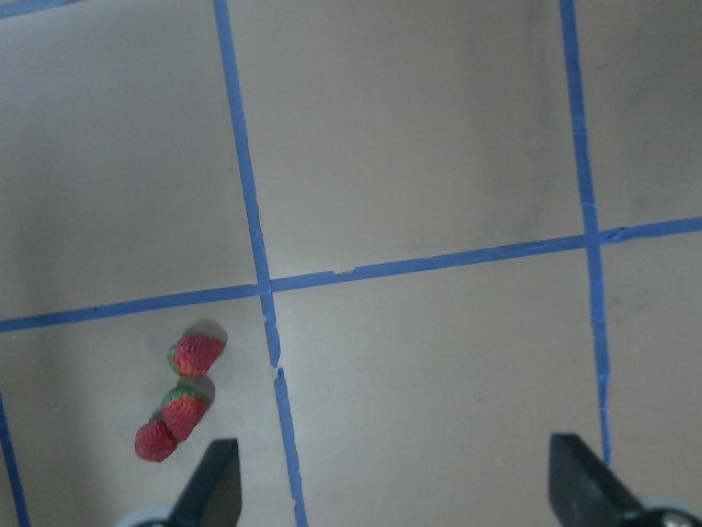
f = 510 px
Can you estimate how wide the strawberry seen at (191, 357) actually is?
Roughly 3.5 cm.
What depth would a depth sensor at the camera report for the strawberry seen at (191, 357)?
Roughly 37.0 cm.
